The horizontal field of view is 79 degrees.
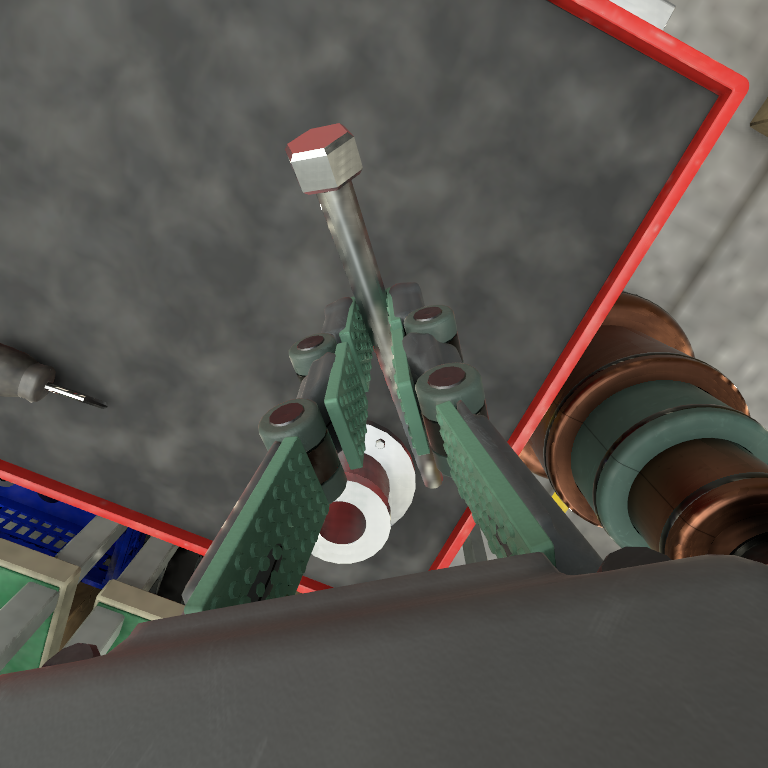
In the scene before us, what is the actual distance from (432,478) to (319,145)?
18.7cm

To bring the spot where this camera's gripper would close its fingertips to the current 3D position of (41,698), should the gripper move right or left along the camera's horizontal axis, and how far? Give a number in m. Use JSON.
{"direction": "left", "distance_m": 0.033}

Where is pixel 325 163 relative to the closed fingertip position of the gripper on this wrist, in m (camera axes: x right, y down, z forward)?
(-0.014, -0.045, -0.041)

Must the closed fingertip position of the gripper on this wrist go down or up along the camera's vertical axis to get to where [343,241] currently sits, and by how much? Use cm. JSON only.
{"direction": "up", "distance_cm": 3.1}

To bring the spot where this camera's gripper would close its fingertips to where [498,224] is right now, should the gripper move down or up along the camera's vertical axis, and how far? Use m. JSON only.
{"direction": "up", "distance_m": 0.088}

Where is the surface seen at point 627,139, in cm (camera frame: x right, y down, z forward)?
(14.8, -14.9, 28.5)

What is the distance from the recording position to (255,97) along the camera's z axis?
286 millimetres

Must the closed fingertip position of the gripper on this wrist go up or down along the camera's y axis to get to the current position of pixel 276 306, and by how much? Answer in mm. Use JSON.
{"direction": "up", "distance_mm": 39}

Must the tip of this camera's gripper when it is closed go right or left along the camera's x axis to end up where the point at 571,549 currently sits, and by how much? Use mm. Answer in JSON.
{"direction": "right", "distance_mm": 31}

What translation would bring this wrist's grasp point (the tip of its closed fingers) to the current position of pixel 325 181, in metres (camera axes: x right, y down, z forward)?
(-0.015, -0.042, -0.037)

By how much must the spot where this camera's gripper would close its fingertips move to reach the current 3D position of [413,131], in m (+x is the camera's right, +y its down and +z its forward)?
(0.020, -0.140, 0.119)

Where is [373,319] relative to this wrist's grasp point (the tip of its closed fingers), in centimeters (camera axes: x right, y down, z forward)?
(-0.2, -0.9, 0.7)

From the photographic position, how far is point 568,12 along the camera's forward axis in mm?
265

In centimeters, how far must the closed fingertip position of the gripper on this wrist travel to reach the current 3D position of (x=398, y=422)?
19.1

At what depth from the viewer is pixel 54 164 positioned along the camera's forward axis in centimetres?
30.3

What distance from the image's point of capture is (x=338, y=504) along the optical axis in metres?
0.364

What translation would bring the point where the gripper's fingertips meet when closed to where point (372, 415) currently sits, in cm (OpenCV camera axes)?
(-0.7, 4.0, 18.5)

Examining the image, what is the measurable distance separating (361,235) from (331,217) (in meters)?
0.012

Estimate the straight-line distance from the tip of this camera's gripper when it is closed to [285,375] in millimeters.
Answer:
191
